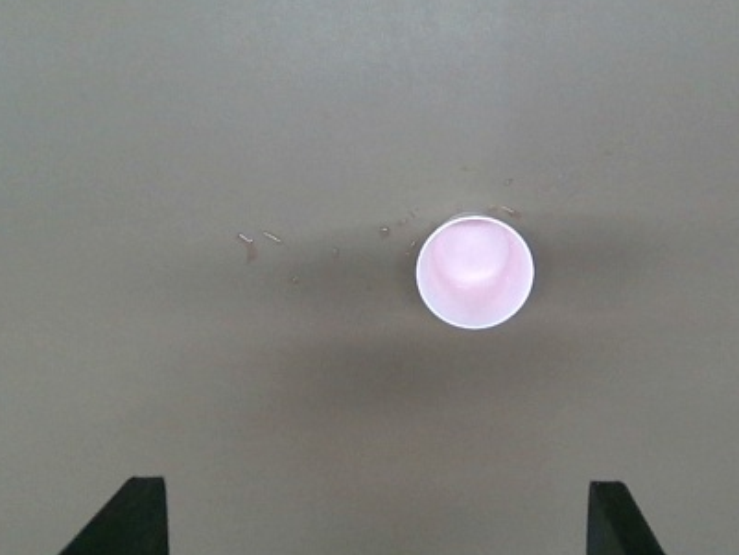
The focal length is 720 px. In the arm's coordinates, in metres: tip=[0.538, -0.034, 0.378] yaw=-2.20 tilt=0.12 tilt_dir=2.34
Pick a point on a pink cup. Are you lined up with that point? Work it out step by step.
Pink cup: at (476, 266)
Going straight down, the gripper lands at: (422, 207)
Gap right in the image: about 0.039 m
Gap up in the image: about -0.041 m
Image right, in the arm's axes = (cos(yaw), sin(yaw)) = (cos(-2.20), sin(-2.20)) = (-0.589, -0.808)
Image up, in the arm's axes = (-sin(yaw), cos(yaw)) = (0.808, -0.589)
Move = gap right * image right + gap up * image up = 0.039 * (-0.589, -0.808) + (-0.041) * (0.808, -0.589) = (-0.056, -0.007) m
Goal = tip + move = (0.538, -0.034) + (-0.056, -0.007) = (0.482, -0.041) m
Distance to move = sqrt((-0.056)^2 + (-0.007)^2) = 0.056 m
Lined up (within 0.02 m)? 0.056 >= 0.02, so no
